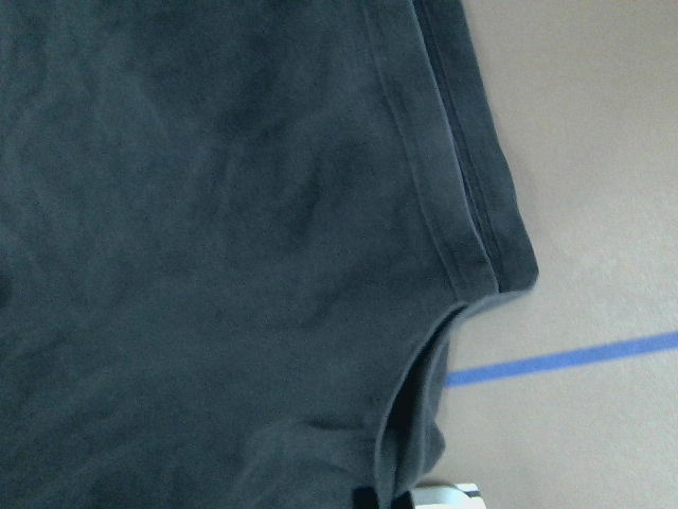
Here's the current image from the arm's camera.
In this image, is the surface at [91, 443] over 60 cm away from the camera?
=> no
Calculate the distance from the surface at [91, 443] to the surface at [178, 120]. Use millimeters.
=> 210 mm
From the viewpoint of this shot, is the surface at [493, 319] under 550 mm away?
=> yes
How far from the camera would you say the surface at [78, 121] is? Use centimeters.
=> 27.7 cm
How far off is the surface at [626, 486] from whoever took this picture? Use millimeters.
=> 275 mm
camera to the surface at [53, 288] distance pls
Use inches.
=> 12.3 in
